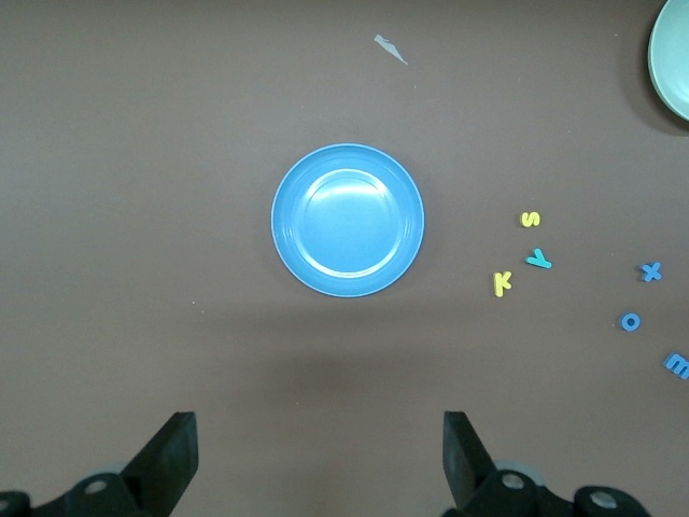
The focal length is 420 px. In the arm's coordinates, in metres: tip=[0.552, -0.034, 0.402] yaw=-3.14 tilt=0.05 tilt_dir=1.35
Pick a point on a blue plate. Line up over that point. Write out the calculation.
Blue plate: at (348, 207)
Where the gripper would land: (343, 270)
Offset right in the picture ≈ 0.008 m
Offset up in the picture ≈ 0.084 m
Picture right, in the arm's axes = (cos(yaw), sin(yaw)) = (cos(-3.14), sin(-3.14)) = (-1.000, -0.002)
Picture up, in the arm's axes = (-sin(yaw), cos(yaw)) = (0.002, -1.000)
Move = offset right * picture right + offset up * picture up = 0.008 * (-1.000, -0.002) + 0.084 * (0.002, -1.000) = (-0.008, -0.084) m
Target = tip + move = (0.552, -0.034) + (-0.008, -0.084) = (0.544, -0.118) m
Distance to move = sqrt((-0.008)^2 + (-0.084)^2) = 0.084 m
Lined up before moving (within 0.02 m)? 0.084 >= 0.02, so no
